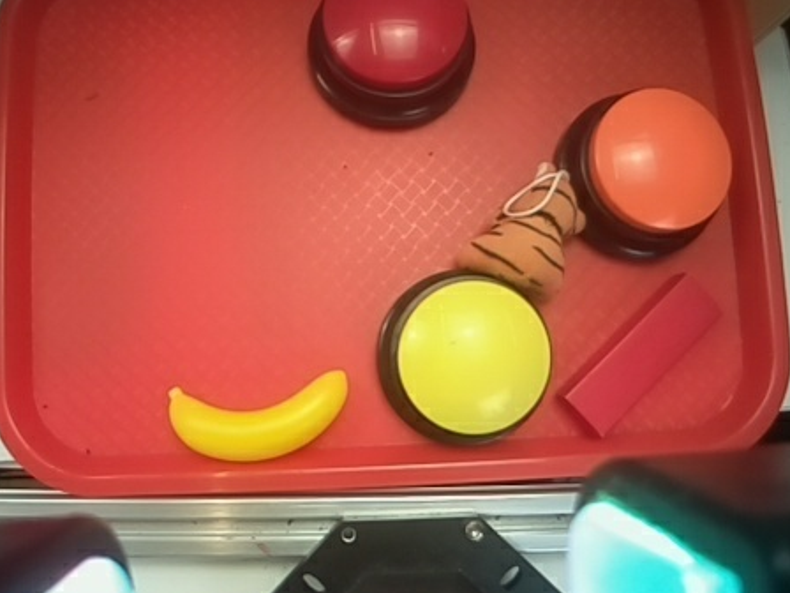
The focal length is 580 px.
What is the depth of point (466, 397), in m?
0.266
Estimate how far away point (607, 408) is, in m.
0.286
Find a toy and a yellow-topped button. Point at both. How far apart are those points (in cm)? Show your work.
Toy: pixel (528, 244), depth ≈ 26.4 cm
Yellow-topped button: pixel (469, 355), depth ≈ 26.5 cm
Offset across the image ≈ 5.7 cm
Depth offset = 26.5 − 26.4 = 0.1 cm
Total distance = √(offset across the image² + depth offset²) = √(5.7² + 0.1²) = 5.7 cm
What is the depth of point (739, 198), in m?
0.304
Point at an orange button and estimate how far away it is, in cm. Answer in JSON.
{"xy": [658, 163], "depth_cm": 27.0}
